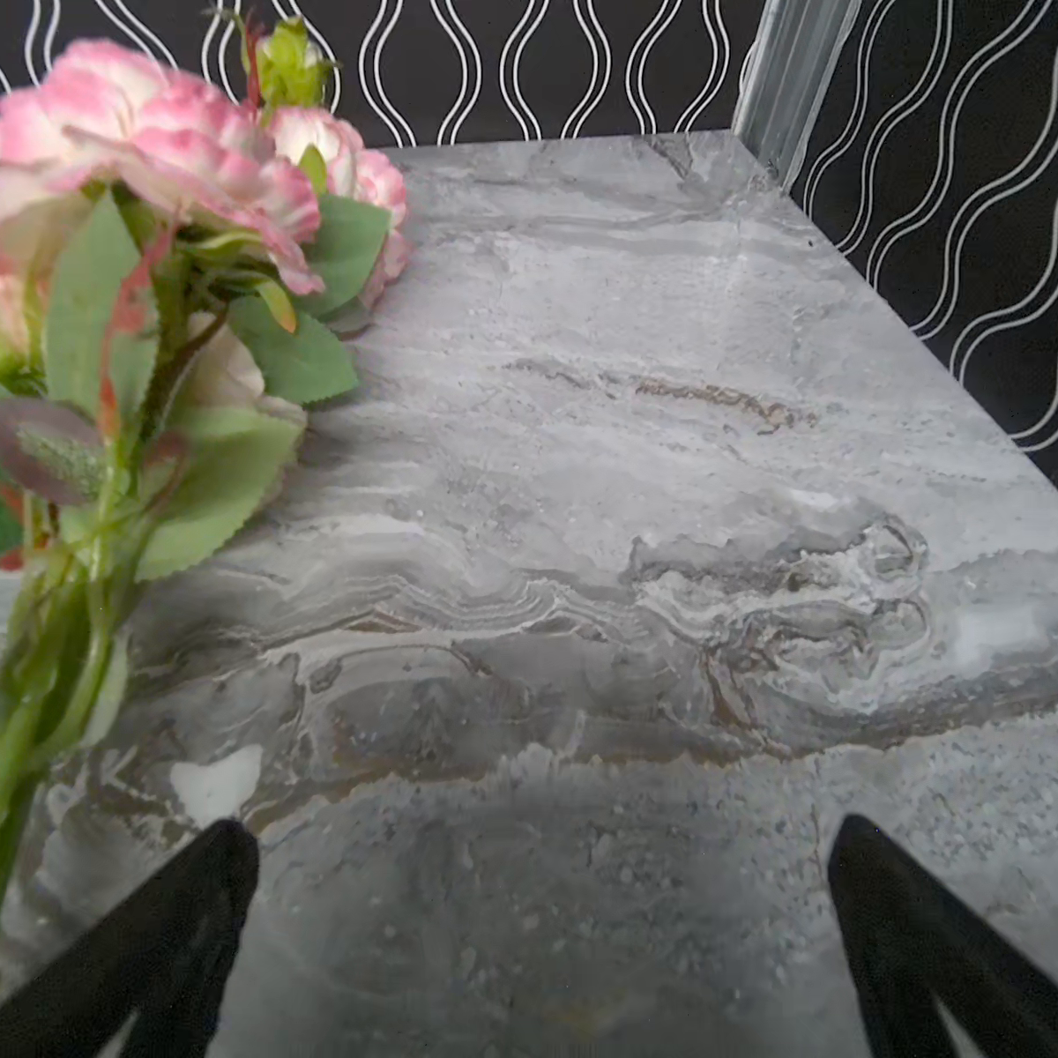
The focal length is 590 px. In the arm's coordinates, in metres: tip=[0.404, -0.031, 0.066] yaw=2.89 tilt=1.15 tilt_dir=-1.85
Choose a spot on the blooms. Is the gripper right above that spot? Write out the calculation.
Blooms: at (116, 128)
Spot straight below the gripper: (530, 909)
Error right in the image ~ -0.103 m
Error up in the image ~ 0.126 m
Image right, in the arm's axes = (cos(yaw), sin(yaw)) = (cos(2.89), sin(2.89)) = (-0.969, 0.249)
Image up, in the arm's axes = (-sin(yaw), cos(yaw)) = (-0.249, -0.969)
Move = error right * image right + error up * image up = -0.103 * (-0.969, 0.249) + 0.126 * (-0.249, -0.969) = (0.068, -0.148) m
Goal = tip + move = (0.404, -0.031) + (0.068, -0.148) = (0.472, -0.179) m
Distance to move = sqrt(0.068**2 + (-0.148)**2) = 0.163 m
Lined up (within 0.02 m)? 0.163 >= 0.02, so no
